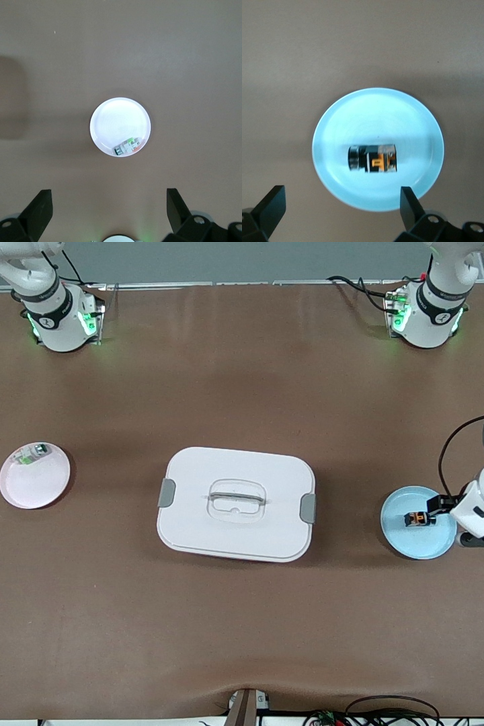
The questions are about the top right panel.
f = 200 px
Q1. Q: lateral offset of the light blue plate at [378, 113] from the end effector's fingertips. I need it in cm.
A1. Estimate: 4.4 centimeters to the right.

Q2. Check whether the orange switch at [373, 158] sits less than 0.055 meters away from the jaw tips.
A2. nope

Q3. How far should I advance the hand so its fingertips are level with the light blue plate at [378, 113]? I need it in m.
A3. I'd say 0.117 meters.

